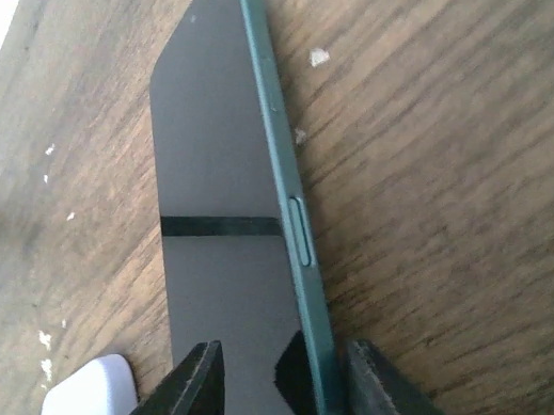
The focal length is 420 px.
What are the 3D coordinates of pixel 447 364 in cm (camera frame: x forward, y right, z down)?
(8.4, 3.5, 3.2)

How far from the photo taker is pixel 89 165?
9.10 inches

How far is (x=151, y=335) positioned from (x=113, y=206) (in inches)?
2.74

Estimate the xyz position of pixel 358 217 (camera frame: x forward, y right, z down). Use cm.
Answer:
(10.4, 2.0, 0.2)

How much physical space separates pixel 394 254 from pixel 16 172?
34.1 cm

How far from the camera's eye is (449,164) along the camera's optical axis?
8.9 cm

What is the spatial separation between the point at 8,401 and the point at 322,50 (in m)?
0.304

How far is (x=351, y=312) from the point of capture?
0.101 metres

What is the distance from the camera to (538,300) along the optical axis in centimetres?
7.4

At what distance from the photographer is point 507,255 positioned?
0.079 metres

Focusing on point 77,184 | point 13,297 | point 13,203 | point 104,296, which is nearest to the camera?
point 104,296

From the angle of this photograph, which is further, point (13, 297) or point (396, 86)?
point (13, 297)

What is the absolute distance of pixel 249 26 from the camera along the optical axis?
0.399ft

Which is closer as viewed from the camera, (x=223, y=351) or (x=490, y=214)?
(x=490, y=214)

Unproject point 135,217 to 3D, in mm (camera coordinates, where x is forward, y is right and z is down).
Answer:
(185, -63, 4)

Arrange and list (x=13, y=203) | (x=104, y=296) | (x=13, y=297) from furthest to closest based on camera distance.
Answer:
(x=13, y=203) → (x=13, y=297) → (x=104, y=296)

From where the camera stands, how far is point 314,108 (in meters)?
0.118

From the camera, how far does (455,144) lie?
0.089 meters

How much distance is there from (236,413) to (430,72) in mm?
100

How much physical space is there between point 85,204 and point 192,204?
0.114 meters

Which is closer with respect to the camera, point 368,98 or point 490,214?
point 490,214

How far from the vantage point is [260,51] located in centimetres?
11.9

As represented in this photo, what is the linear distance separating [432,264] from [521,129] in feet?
0.104
